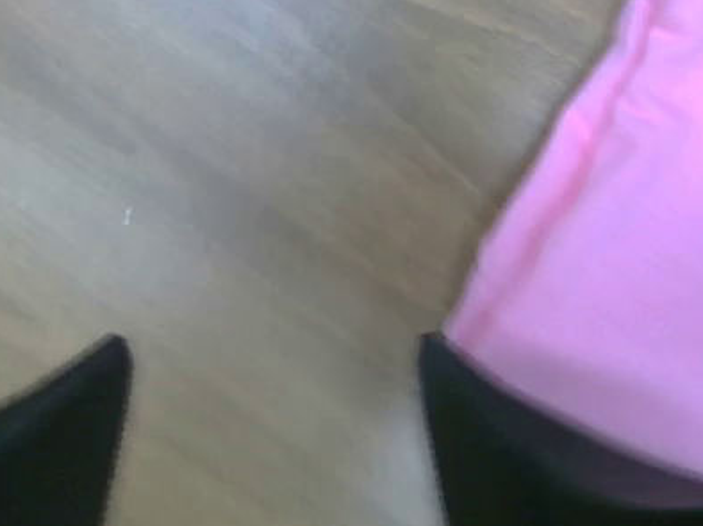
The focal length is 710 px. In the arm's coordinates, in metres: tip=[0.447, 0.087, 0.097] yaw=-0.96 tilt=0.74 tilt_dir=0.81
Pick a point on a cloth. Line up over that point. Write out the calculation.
Cloth: pixel (662, 293)
Going straight down, the gripper lands at: (329, 276)
Error right in the picture ≈ 0.096 m
Error up in the picture ≈ 0.001 m
Picture right, in the arm's axes = (cos(yaw), sin(yaw)) = (cos(-0.96), sin(-0.96)) = (0.574, -0.819)
Picture up, in the arm's axes = (-sin(yaw), cos(yaw)) = (0.819, 0.574)
Move = error right * picture right + error up * picture up = 0.096 * (0.574, -0.819) + 0.001 * (0.819, 0.574) = (0.056, -0.078) m
Goal = tip + move = (0.447, 0.087) + (0.056, -0.078) = (0.503, 0.009) m
Distance to move = sqrt(0.056^2 + (-0.078)^2) = 0.096 m
Lined up before the move (within 0.02 m)? 0.096 >= 0.02, so no
